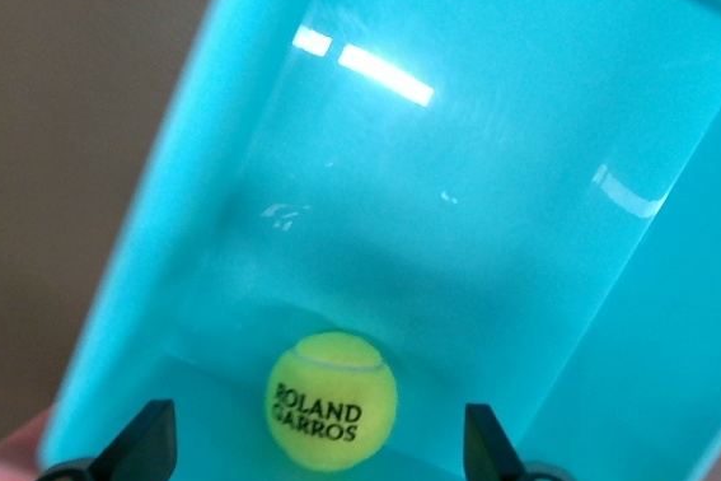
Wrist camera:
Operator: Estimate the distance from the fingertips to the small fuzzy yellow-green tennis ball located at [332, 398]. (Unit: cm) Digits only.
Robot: 7.1
